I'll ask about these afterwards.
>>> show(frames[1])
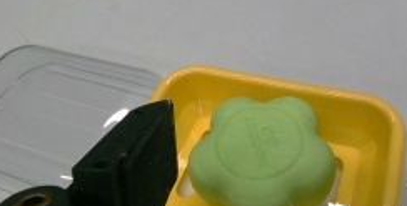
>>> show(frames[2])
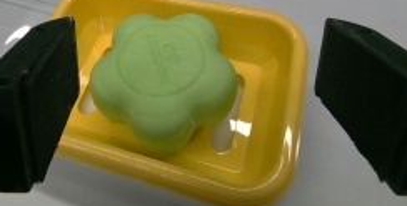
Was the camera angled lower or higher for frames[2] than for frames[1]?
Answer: lower
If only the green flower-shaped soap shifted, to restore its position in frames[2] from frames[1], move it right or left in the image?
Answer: left
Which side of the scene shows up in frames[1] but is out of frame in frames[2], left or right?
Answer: left
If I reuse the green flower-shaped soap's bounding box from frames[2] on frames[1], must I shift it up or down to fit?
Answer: down
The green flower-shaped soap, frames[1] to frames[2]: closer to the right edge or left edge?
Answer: left edge
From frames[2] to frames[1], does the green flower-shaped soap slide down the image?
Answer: yes
